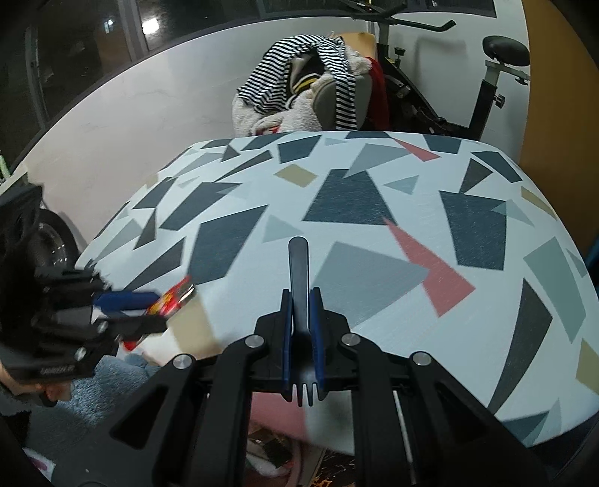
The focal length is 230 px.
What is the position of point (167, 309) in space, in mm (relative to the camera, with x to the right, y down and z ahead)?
(-95, 50, 139)

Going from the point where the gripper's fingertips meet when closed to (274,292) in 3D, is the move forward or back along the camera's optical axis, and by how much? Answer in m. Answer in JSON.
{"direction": "forward", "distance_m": 0.096}

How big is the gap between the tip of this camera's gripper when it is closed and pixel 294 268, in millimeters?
21

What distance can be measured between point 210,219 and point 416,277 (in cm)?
30.0

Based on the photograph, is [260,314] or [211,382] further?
[260,314]

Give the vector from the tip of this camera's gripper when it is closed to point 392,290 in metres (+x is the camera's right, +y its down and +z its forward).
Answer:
(0.085, 0.010, 0.069)

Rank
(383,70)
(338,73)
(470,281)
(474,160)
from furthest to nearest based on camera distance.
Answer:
(383,70), (338,73), (474,160), (470,281)

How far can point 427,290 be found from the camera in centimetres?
18.8

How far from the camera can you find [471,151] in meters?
0.368

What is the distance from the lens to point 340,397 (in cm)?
14.1

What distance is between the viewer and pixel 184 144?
41.05 inches

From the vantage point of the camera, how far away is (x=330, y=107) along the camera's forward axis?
652mm

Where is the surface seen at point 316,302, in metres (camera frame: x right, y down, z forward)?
(0.008, 0.030, 0.110)

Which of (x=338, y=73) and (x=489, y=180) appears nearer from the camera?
(x=489, y=180)

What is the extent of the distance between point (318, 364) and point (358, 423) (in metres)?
0.027

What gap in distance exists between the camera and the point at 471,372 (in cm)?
12.2

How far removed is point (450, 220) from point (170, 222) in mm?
443

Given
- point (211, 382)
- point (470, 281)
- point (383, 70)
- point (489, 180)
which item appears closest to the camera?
point (211, 382)

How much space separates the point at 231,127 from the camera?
1.106m

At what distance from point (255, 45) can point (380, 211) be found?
3.919ft

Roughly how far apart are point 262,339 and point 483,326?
0.192 meters

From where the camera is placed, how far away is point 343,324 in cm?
9.2

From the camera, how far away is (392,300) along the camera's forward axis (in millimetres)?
191

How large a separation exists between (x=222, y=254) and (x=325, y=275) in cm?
13.7

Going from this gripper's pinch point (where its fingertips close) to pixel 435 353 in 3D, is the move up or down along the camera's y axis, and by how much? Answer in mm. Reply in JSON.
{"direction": "down", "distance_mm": 54}

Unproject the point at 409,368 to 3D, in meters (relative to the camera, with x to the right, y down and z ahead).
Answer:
(0.038, 0.044, 0.064)

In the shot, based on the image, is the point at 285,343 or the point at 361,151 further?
the point at 361,151
